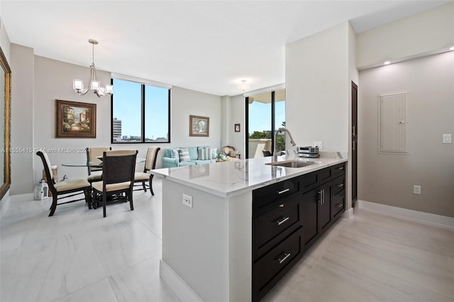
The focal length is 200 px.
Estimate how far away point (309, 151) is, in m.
2.87
